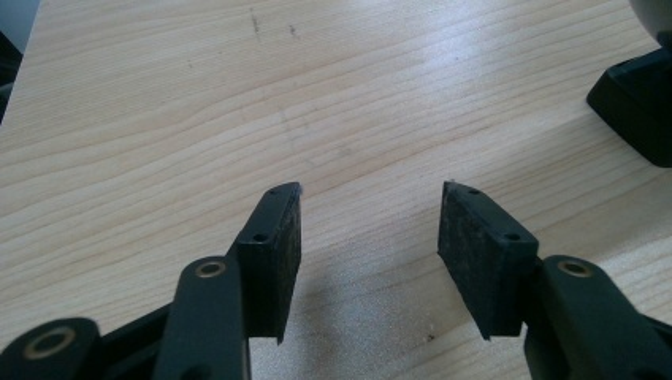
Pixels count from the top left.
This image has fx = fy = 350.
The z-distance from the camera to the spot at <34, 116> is 191 millimetres.
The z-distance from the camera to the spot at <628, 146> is 139 millimetres.
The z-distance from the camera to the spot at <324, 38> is 201 millimetres.
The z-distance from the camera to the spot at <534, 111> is 154 millimetres.
